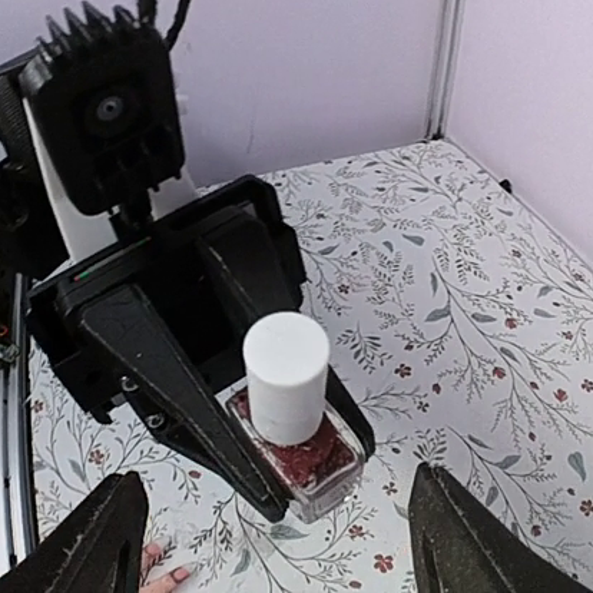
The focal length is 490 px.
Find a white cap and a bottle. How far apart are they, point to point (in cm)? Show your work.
White cap: pixel (287, 345), depth: about 8.8 cm
Bottle: pixel (297, 428), depth: about 9.7 cm
Offset across the image: about 2.0 cm
Depth offset = 9.7 - 8.8 = 0.9 cm
Total distance = sqrt(offset across the image^2 + depth offset^2) = sqrt(2.0^2 + 0.9^2) = 2.2 cm
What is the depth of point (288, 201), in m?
0.696
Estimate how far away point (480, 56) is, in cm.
71.1
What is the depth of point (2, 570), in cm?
31.5
